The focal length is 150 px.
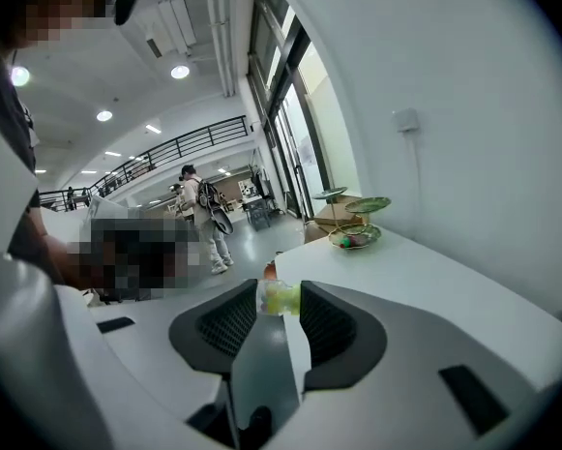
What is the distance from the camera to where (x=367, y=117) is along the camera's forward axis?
0.584 m

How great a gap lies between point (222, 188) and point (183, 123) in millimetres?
2784

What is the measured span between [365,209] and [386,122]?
0.444 meters

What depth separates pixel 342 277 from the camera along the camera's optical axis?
1.539 ft

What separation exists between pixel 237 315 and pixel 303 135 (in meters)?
2.297

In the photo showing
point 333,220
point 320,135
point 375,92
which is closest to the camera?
point 375,92

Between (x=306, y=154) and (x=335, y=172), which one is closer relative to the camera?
(x=335, y=172)

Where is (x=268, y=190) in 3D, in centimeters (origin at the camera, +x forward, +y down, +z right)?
(422.5, -103.3, -37.6)

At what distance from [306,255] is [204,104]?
6020 millimetres

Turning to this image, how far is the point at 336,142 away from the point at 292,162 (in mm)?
1296

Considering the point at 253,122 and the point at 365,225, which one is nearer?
the point at 365,225

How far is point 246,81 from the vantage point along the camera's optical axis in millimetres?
3190

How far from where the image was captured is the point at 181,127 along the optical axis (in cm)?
382.3

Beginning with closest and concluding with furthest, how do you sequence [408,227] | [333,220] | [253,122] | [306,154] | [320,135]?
[408,227]
[333,220]
[320,135]
[306,154]
[253,122]

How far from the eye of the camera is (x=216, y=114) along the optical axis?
4.054 m

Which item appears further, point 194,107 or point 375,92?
point 194,107

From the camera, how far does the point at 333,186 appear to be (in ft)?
5.850

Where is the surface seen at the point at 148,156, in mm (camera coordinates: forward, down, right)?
(3756, -2351, -4741)

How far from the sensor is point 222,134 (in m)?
4.356

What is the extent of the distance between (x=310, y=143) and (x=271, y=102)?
1.434 meters

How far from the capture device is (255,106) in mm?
3538

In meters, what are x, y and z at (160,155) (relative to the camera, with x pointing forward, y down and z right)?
(3.887, -2.369, -4.268)

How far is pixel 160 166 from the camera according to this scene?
399.8cm
